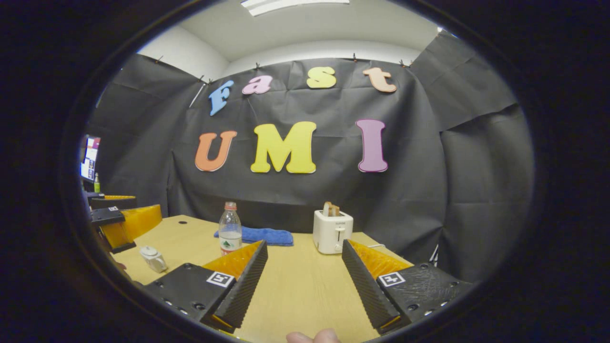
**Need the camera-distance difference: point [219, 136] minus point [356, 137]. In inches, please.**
6.0in

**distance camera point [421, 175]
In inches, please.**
25.0in

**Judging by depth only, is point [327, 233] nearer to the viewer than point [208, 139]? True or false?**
True

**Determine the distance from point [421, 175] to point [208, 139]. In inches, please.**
53.9in

